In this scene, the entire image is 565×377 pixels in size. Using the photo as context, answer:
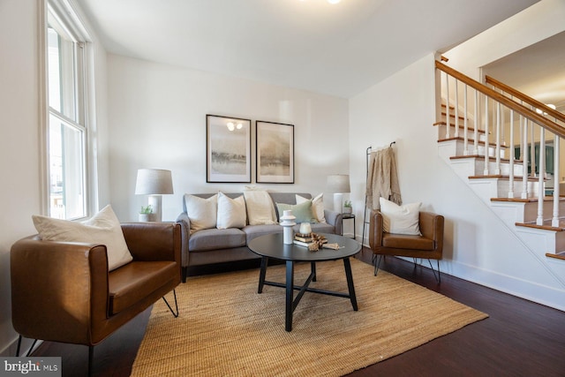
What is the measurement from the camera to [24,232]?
1400 mm

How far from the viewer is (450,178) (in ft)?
8.75

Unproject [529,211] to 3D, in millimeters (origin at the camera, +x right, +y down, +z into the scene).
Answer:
(2289, 213, 2127)

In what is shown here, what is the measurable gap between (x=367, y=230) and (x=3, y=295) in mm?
3890

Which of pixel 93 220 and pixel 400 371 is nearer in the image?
pixel 400 371

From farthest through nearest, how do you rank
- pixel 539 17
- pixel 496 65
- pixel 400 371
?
1. pixel 496 65
2. pixel 539 17
3. pixel 400 371

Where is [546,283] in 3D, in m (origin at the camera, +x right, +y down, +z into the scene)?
(2.22, 0.80, 1.93)

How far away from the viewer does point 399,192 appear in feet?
10.7

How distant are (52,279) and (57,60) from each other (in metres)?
2.11

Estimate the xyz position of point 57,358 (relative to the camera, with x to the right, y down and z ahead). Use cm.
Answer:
(-127, 95, 129)

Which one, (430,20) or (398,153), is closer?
(430,20)

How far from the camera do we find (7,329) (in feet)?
4.15

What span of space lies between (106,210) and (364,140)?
144 inches

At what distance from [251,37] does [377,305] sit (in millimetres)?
2936

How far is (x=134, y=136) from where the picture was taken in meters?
2.99

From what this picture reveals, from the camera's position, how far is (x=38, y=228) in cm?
122

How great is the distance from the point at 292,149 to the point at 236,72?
4.70ft

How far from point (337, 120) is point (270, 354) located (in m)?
3.81

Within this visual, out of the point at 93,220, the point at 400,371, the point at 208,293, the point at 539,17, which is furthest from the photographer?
the point at 539,17

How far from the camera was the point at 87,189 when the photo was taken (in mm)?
2443

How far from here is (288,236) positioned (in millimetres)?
1971

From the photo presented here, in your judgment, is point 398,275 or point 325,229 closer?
point 398,275

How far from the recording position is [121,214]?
115 inches
